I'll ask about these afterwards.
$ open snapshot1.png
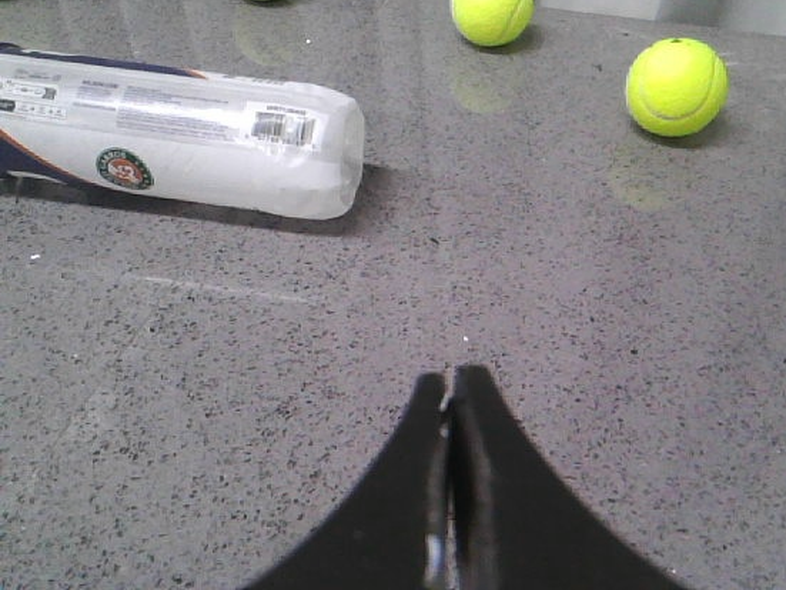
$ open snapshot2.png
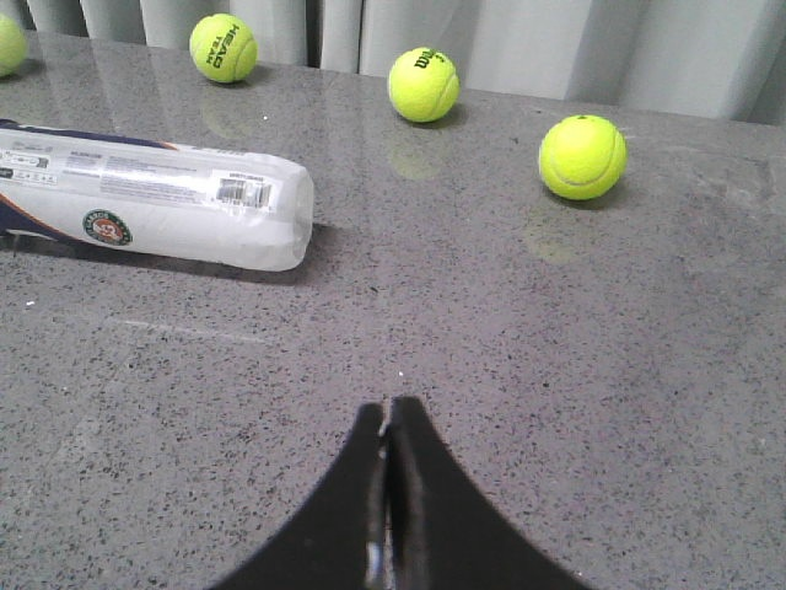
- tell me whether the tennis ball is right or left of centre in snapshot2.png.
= right
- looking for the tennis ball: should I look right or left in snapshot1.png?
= right
